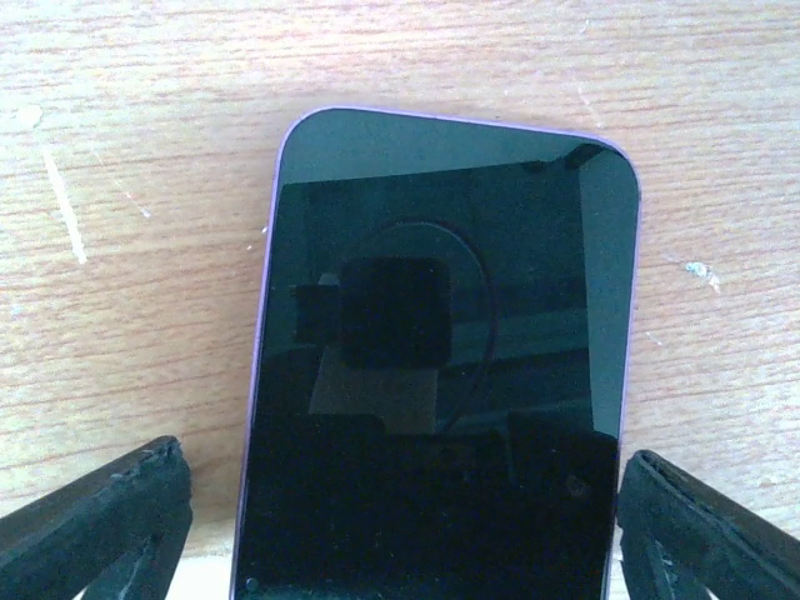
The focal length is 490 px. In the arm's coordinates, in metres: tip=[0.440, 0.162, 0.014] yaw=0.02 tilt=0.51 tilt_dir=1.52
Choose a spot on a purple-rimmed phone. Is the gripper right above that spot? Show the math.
Purple-rimmed phone: at (438, 351)
Going straight down, the gripper lands at: (407, 464)
Offset right in the picture ≈ 0.005 m
Offset up in the picture ≈ 0.022 m
Picture right, in the arm's axes = (cos(yaw), sin(yaw)) = (cos(0.02), sin(0.02)) = (1.000, 0.020)
Picture up, in the arm's axes = (-sin(yaw), cos(yaw)) = (-0.020, 1.000)
Move = offset right × picture right + offset up × picture up = 0.005 × (1.000, 0.020) + 0.022 × (-0.020, 1.000) = (0.005, 0.022) m
New position = tip + move = (0.440, 0.162) + (0.005, 0.022) = (0.445, 0.184) m
Distance to move = √(0.005² + 0.022²) = 0.023 m
Lined up (within 0.02 m)? 0.023 ≥ 0.02, so no
